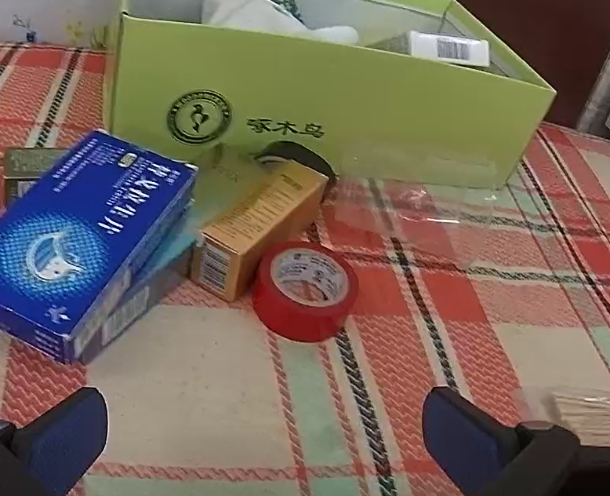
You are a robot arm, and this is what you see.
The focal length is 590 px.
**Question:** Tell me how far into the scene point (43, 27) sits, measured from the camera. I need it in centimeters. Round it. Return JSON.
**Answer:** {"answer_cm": 41}

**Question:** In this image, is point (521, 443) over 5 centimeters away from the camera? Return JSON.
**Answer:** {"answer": true}

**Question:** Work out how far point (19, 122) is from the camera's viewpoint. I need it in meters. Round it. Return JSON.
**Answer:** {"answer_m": 0.31}

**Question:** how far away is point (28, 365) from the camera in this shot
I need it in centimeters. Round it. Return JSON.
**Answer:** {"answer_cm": 21}

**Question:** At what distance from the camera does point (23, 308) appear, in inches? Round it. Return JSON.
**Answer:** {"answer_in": 7}

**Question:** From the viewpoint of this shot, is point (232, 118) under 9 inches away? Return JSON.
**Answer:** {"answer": false}

